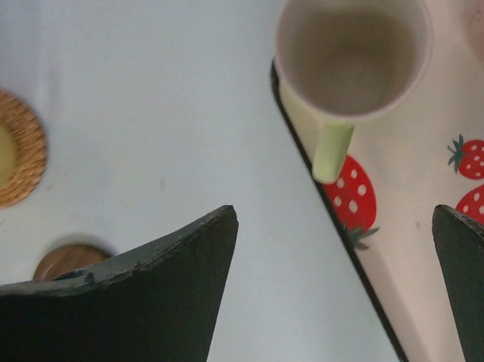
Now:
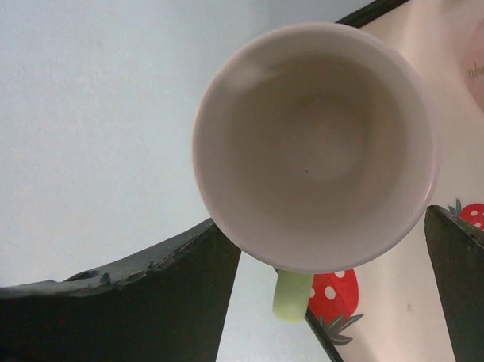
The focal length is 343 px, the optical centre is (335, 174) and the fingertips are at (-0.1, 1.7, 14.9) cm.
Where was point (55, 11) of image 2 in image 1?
out of view
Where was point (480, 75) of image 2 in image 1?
[473, 20]
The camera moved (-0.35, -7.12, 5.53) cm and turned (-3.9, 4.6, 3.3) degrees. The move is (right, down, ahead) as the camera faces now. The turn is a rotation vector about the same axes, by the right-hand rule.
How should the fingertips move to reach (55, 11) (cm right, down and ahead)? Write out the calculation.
In image 1: out of view, so can't triangulate
Depth: about 19.8 cm
Right of the camera: about -16.4 cm
Down from the camera: about -9.5 cm
From the fingertips = (right, down, depth) - fingertips = (-16.4, -9.5, 19.8) - (-0.1, 1.7, 14.9) = (-16.3, -11.2, 4.9) cm
Between the fingers? no
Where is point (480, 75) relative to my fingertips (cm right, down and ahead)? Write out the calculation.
In image 1: (473, 20)
Lens distortion: small
With the camera's turn undone = (473, 20) rotated by (3.9, -4.6, -3.3) degrees = (436, -11)
Shift in y = -11 - 75 = -86 px
Pixels from centre = -11 - 174 = -185 px
Depth = (focal length * move down - pixels from centre * move ahead) / shift = (343 * (-7.12) - (-185) * 5.53) / (-86) = (-2442.16 - (-1023.05)) / (-86) = -1419.11 / (-86) = 16.5 cm
Right of the camera = (x - centre x) * depth / focal length = (480 - 335) * 16.5 / 343 = 7.0 cm
Down from the camera = (y - centre y) * depth / focal length = (75 - 174) * 16.5 / 343 = -4.8 cm
From the fingertips = (right, down, depth) - fingertips = (7.0, -4.8, 16.5) - (-0.1, 1.7, 14.9) = (7.1, -6.5, 1.6) cm
Between the fingers? no
